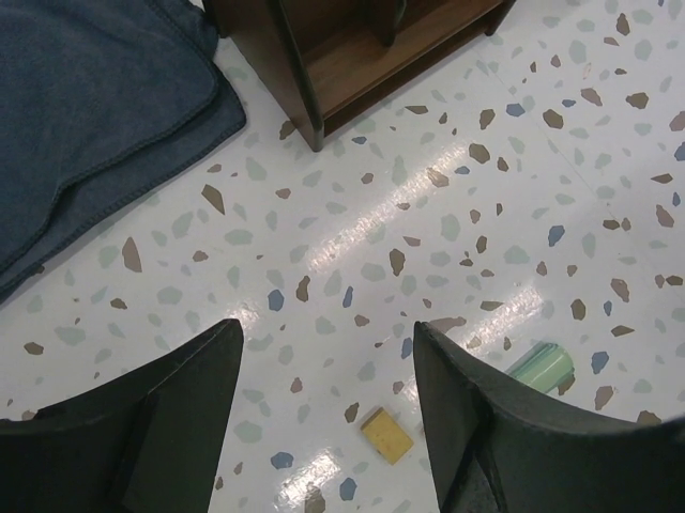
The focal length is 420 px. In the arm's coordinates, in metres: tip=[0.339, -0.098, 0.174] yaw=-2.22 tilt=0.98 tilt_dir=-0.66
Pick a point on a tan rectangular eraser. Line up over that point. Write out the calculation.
Tan rectangular eraser: at (381, 430)
Going straight down, the gripper lands at: (330, 324)
Offset right in the image ≈ 0.037 m
Offset up in the image ≈ -0.074 m
Image right, in the arm's axes = (cos(yaw), sin(yaw)) = (cos(-2.22), sin(-2.22)) = (-0.605, -0.797)
Image up, in the arm's axes = (-sin(yaw), cos(yaw)) = (0.797, -0.605)
Move = offset right * image right + offset up * image up = 0.037 * (-0.605, -0.797) + (-0.074) * (0.797, -0.605) = (-0.081, 0.015) m
Goal = tip + move = (0.339, -0.098) + (-0.081, 0.015) = (0.258, -0.083) m
Distance to move = sqrt((-0.081)^2 + 0.015^2) = 0.082 m
Lined up already (within 0.02 m)? 0.082 >= 0.02, so no
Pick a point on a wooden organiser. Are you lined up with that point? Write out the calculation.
Wooden organiser: at (329, 58)
Going straight down, the gripper lands at: (330, 324)
Offset right in the image ≈ -0.001 m
Offset up in the image ≈ 0.182 m
Image right, in the arm's axes = (cos(yaw), sin(yaw)) = (cos(-2.22), sin(-2.22)) = (-0.605, -0.797)
Image up, in the arm's axes = (-sin(yaw), cos(yaw)) = (0.797, -0.605)
Move = offset right * image right + offset up * image up = -0.001 * (-0.605, -0.797) + 0.182 * (0.797, -0.605) = (0.146, -0.109) m
Goal = tip + move = (0.339, -0.098) + (0.146, -0.109) = (0.485, -0.207) m
Distance to move = sqrt(0.146^2 + (-0.109)^2) = 0.182 m
Lined up (within 0.02 m)? 0.182 >= 0.02, so no
